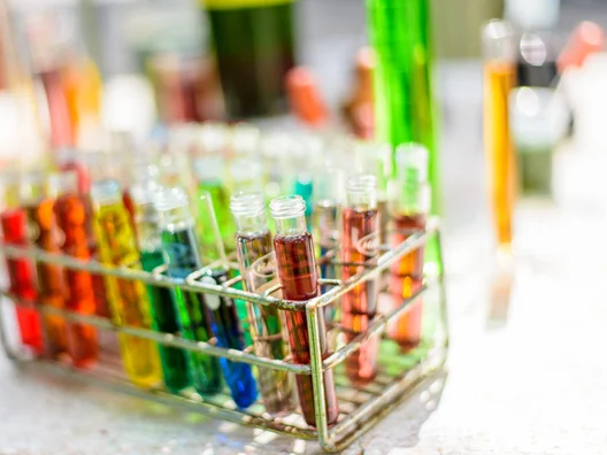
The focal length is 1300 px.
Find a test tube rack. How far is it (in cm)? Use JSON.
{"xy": [255, 415], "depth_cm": 72.9}
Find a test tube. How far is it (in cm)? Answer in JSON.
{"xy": [499, 125], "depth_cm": 89.6}
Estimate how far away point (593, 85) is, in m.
1.263
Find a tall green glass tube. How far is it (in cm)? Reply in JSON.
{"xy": [158, 292], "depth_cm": 76.4}
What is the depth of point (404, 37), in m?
0.866
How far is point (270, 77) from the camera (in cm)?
122.4
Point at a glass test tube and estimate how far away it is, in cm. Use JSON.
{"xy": [301, 290], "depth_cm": 69.1}
